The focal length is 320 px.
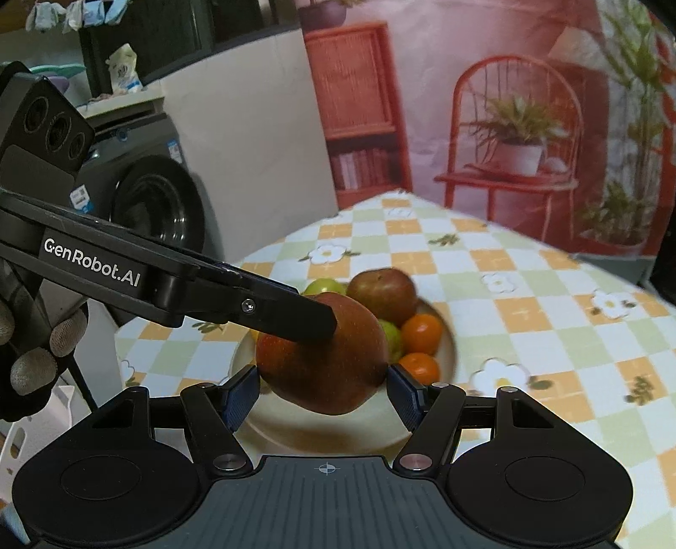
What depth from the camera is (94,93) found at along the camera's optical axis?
1059 mm

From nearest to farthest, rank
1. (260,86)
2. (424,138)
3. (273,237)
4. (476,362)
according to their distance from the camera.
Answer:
(476,362), (424,138), (260,86), (273,237)

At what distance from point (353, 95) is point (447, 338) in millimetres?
675

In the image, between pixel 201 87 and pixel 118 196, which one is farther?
pixel 201 87

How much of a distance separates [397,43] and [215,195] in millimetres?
941

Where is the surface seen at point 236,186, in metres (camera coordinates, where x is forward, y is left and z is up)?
(1.211, 0.408, 0.363)

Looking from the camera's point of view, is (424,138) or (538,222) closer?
(424,138)

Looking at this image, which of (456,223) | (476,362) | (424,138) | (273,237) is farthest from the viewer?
(273,237)

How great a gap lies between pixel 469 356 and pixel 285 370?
0.201 m

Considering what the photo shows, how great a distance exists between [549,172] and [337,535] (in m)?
0.971

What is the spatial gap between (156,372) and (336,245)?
0.997 feet

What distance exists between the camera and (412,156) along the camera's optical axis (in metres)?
0.774

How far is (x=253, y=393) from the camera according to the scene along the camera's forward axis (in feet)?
0.384

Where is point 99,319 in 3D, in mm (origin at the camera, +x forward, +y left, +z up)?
(796, 762, -131)

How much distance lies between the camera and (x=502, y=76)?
1.985 ft

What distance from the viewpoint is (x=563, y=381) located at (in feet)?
0.706

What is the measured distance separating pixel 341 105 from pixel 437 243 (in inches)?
19.43

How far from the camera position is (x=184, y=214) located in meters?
1.108

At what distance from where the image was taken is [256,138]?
109.5cm

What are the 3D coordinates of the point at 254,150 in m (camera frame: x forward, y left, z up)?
(1.121, 0.314, 0.482)

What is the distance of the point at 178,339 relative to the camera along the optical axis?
344 millimetres

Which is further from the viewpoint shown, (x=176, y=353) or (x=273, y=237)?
(x=273, y=237)

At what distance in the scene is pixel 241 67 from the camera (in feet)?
3.090
